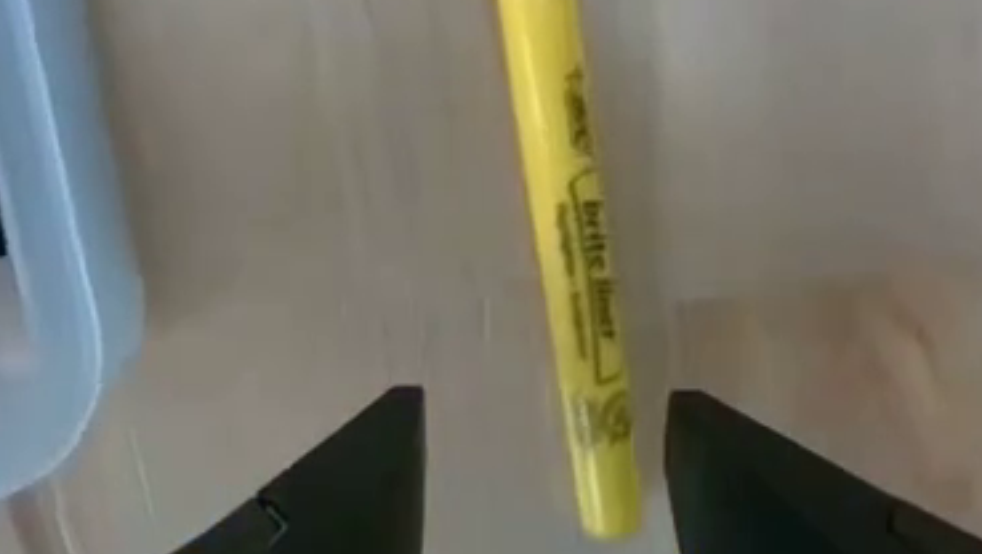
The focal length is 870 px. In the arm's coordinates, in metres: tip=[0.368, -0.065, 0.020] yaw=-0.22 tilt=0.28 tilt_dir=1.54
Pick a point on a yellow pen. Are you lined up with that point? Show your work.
Yellow pen: pixel (560, 211)
Spot straight below the gripper: (546, 411)
Error right in the image ≈ 0.001 m
Error up in the image ≈ 0.027 m
Image right, in the arm's axes = (cos(yaw), sin(yaw)) = (cos(-0.22), sin(-0.22)) = (0.976, -0.218)
Image up, in the arm's axes = (-sin(yaw), cos(yaw)) = (0.218, 0.976)
Move = error right × image right + error up × image up = 0.001 × (0.976, -0.218) + 0.027 × (0.218, 0.976) = (0.007, 0.026) m
New position = tip + move = (0.368, -0.065) + (0.007, 0.026) = (0.375, -0.039) m
Length of the move = √(0.007² + 0.026²) = 0.027 m
Lined up (within 0.02 m)? 0.027 ≥ 0.02, so no
